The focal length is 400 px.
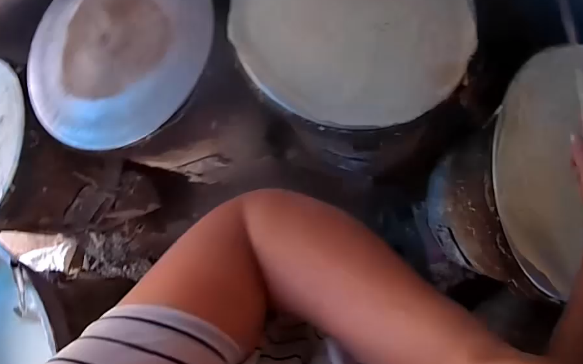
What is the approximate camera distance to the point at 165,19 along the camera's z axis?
56.8cm

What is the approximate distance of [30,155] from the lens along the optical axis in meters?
0.640

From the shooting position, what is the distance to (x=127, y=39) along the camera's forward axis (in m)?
0.573

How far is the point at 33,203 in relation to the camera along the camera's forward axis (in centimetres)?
70.8

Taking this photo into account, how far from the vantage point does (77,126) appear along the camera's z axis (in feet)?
1.891

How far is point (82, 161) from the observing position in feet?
2.537

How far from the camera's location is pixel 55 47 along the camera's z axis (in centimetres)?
60.0

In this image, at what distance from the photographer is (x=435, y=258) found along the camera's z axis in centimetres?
99.4

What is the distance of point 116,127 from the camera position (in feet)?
1.877
